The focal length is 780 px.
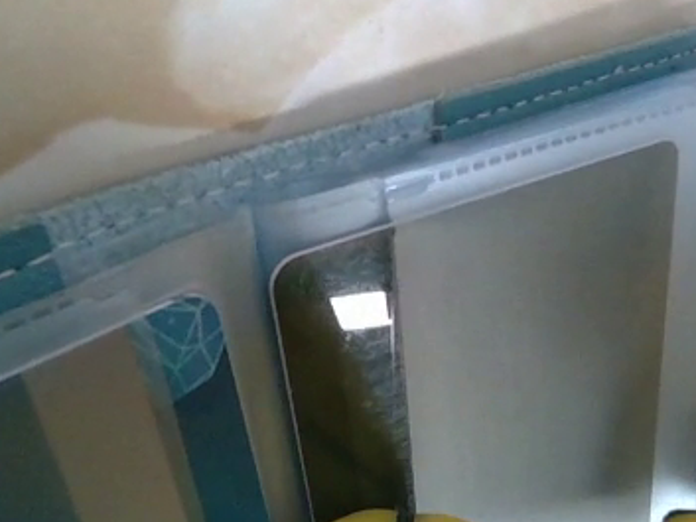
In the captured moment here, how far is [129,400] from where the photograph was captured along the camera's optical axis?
6.7cm

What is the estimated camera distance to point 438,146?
0.084m

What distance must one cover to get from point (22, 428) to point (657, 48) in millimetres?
92

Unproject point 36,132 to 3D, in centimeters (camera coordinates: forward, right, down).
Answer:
(6.7, -2.6, -1.1)

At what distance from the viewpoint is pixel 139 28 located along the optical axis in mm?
68

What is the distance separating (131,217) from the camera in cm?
6.8

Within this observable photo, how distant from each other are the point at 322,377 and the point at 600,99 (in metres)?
0.049

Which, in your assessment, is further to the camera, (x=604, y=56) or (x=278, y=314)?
(x=604, y=56)

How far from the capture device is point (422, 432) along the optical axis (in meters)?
0.089

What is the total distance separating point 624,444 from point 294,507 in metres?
0.053

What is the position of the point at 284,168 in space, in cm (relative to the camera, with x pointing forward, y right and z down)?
(7.6, -0.6, -0.9)

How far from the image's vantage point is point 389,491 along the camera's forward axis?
3.52 inches

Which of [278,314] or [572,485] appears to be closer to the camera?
[278,314]

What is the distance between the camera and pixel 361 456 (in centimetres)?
8.5

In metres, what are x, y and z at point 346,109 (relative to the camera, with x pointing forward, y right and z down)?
(0.083, 0.000, -0.016)

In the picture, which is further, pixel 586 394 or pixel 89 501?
pixel 586 394

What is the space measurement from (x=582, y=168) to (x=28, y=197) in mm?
58

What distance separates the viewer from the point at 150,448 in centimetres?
7.0

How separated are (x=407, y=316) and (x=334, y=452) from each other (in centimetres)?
1.7

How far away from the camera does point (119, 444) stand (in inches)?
2.68

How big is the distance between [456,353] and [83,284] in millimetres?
42
